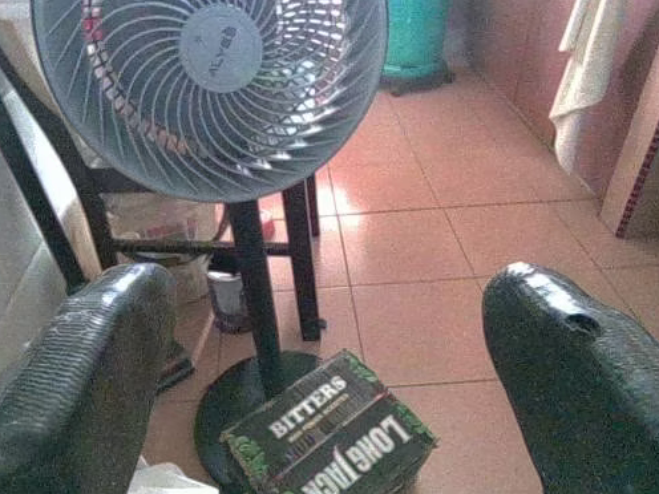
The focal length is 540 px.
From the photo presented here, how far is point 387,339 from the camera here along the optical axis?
1013 millimetres

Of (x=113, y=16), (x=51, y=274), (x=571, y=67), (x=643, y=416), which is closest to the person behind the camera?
(x=643, y=416)

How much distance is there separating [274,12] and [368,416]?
0.545 metres

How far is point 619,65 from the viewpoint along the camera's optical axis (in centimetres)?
120.4

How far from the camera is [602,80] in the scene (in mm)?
1199

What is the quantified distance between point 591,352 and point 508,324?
0.023 meters

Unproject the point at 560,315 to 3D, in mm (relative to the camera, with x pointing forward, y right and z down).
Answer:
(78, 33, 10)

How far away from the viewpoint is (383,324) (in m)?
1.040

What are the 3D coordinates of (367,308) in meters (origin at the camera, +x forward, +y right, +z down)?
(1.076, 0.074, 0.123)

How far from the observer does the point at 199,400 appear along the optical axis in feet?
3.025

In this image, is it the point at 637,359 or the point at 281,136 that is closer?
the point at 637,359

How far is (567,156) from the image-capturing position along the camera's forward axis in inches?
51.64

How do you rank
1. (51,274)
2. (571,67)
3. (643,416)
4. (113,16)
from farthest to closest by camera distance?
1. (571,67)
2. (51,274)
3. (113,16)
4. (643,416)

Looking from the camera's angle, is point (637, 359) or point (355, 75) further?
point (355, 75)

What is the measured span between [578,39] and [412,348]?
2.542 feet

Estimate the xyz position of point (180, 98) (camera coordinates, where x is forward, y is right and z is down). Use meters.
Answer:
(0.389, -0.109, -0.108)

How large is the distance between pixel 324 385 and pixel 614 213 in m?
0.844

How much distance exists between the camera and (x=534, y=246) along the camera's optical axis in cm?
121.7

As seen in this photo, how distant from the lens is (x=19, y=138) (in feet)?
2.484

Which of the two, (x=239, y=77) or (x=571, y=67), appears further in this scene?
(x=571, y=67)

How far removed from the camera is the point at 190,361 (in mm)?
955

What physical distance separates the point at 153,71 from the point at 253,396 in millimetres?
604

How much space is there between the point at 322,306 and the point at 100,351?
1022 mm
